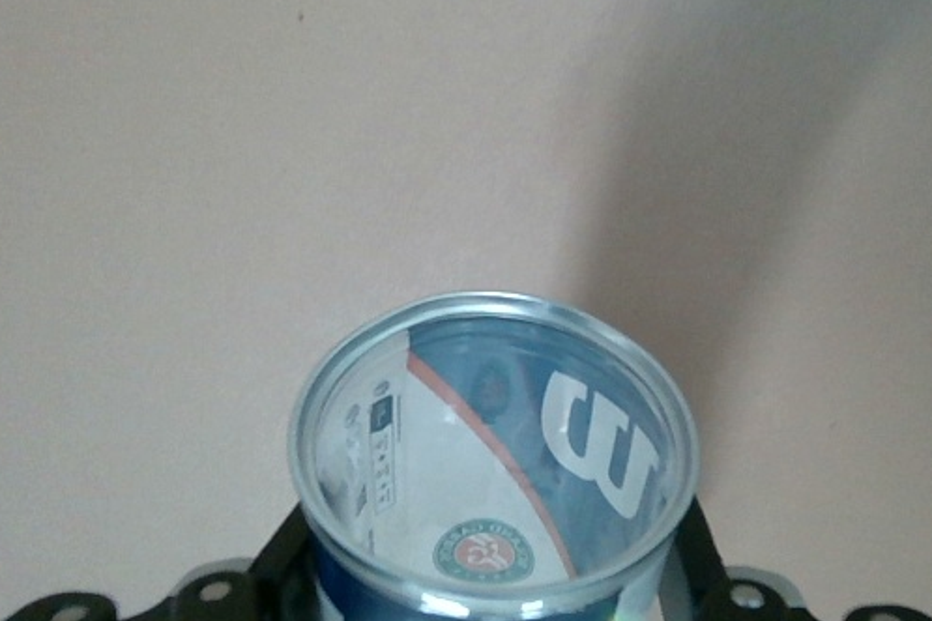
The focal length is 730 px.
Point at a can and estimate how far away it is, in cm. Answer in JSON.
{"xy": [496, 451], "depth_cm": 18.1}
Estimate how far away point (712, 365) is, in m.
0.312
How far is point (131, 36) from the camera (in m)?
0.299
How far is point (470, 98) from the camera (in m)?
0.292
